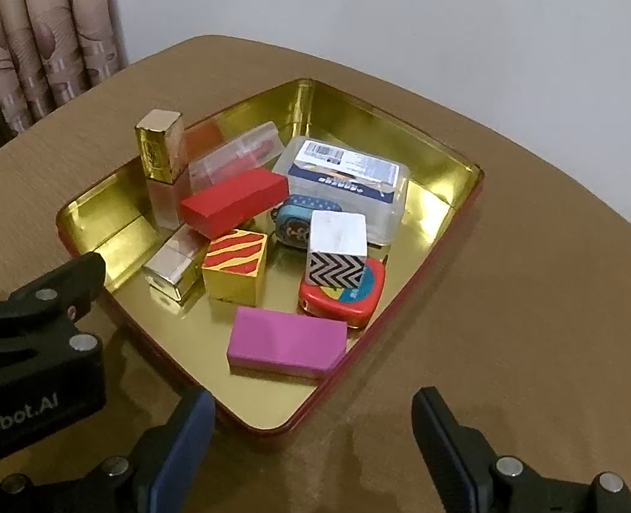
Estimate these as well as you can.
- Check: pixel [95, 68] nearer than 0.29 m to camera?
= No.
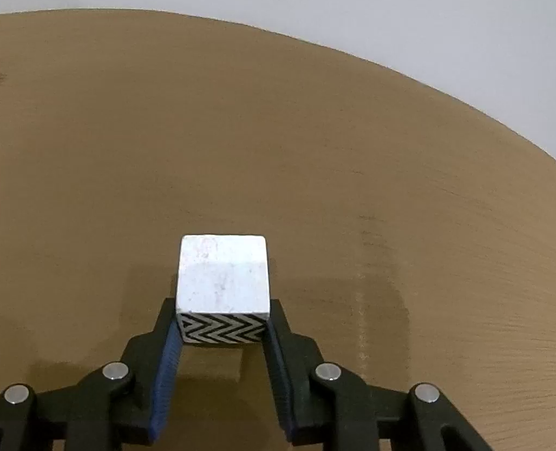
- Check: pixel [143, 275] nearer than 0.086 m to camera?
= No.
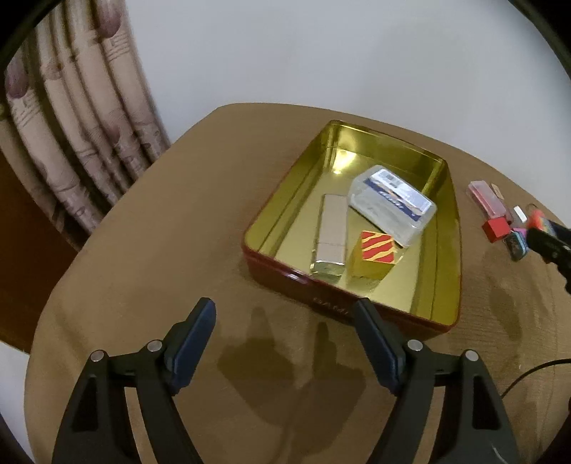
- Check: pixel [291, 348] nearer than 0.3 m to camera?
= Yes.
